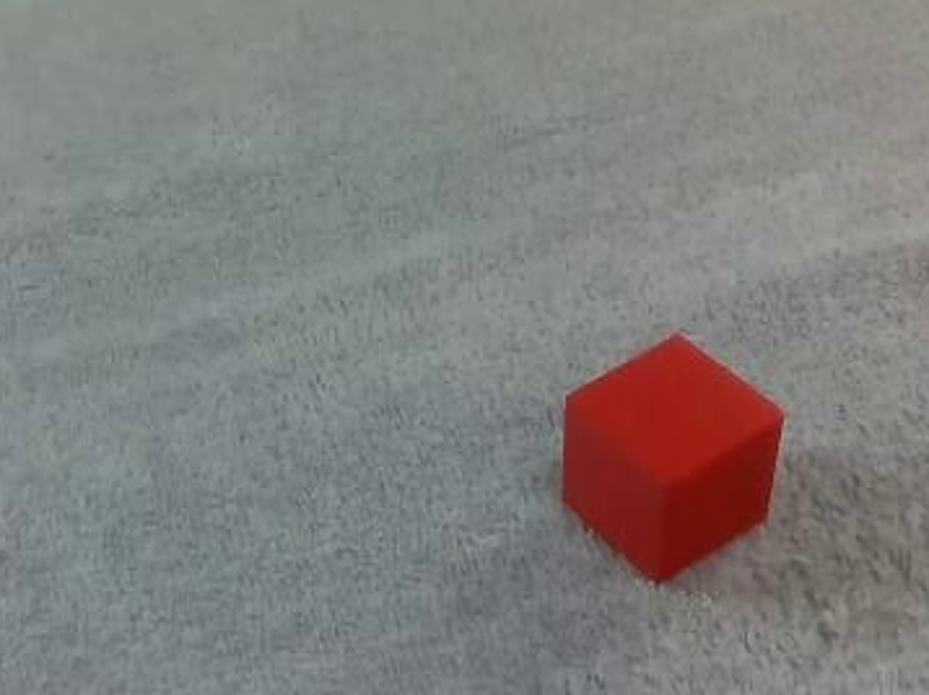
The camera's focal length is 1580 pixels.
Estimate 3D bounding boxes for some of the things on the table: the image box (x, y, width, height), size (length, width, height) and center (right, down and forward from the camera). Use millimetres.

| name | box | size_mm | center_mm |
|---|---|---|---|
| red cube | [563, 335, 221, 246] | [42, 40, 39] | [52, 32, 410] |

